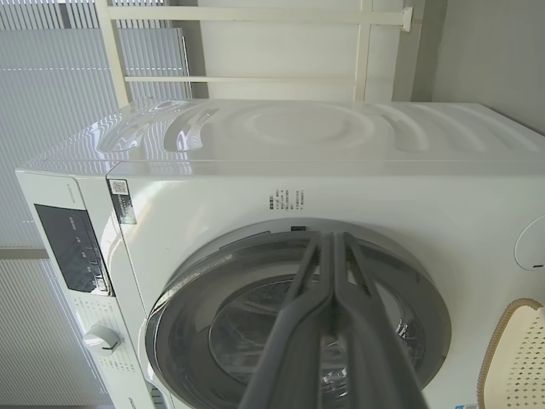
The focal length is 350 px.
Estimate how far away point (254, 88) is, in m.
1.131
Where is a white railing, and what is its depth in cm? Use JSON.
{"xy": [366, 17], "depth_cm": 107.4}
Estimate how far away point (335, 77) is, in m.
1.134
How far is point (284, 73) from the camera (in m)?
1.125
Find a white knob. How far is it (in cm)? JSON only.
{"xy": [100, 339], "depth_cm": 48.8}
